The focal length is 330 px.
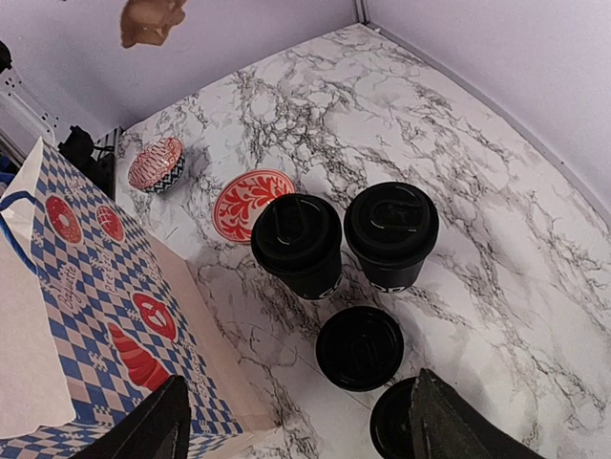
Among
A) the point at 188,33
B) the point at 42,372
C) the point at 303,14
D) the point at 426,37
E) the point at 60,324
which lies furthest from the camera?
the point at 303,14

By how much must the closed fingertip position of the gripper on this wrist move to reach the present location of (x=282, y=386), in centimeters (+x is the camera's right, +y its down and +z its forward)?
(-1.9, 12.7, 24.8)

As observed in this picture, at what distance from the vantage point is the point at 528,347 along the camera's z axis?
0.288 meters

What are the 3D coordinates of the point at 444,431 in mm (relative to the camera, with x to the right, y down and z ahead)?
(39, 54, 70)

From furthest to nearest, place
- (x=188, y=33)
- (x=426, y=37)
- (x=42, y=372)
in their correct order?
(x=188, y=33) > (x=426, y=37) > (x=42, y=372)

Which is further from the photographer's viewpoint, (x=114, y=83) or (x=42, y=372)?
(x=114, y=83)

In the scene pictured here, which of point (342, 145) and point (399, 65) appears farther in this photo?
point (399, 65)

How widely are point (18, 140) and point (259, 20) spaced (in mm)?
724

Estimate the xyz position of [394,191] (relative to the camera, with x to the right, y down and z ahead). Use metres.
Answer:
(0.090, -0.033, 0.295)

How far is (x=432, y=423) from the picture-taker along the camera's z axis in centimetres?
7.7

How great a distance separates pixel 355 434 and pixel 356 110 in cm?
50.0

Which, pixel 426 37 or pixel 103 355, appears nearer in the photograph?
pixel 103 355

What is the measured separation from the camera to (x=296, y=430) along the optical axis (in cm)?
31.0

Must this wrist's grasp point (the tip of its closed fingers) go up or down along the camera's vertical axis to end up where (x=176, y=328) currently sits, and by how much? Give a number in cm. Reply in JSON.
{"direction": "down", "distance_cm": 3.8}

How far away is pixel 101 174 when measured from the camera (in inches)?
24.37

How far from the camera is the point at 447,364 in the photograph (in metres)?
0.309

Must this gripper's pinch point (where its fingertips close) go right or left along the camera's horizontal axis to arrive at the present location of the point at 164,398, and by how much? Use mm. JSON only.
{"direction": "left", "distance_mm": 37}

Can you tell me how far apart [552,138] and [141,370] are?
1.987 ft

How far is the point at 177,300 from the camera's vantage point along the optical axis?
324 mm

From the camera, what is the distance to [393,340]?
0.310 m

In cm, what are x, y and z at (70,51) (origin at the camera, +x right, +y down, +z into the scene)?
(-54.3, -42.0, 57.8)

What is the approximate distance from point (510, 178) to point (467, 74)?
0.266 m

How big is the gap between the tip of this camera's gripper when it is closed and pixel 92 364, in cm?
11.2

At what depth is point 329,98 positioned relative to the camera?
23.35 inches

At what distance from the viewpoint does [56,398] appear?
0.321 feet

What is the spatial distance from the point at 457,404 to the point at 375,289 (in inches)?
12.30

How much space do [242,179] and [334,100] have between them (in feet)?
0.853
